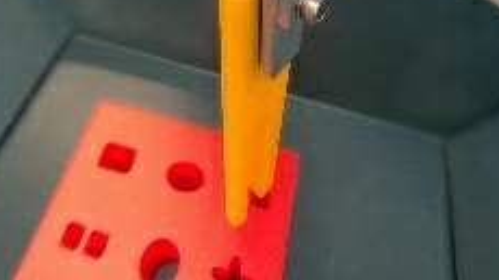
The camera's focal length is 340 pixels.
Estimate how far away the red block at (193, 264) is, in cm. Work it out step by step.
True size: about 22.6 cm
Endpoints: (33, 242), (280, 277)
Apparent size = sqrt((280 - 33)^2 + (277 - 242)^2) = 249 px
Depth = focal length * true size / apparent size = 340 * 22.6 / 249 = 30.9 cm
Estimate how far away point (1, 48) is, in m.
0.430
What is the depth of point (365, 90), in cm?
42.0
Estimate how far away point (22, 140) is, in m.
0.418
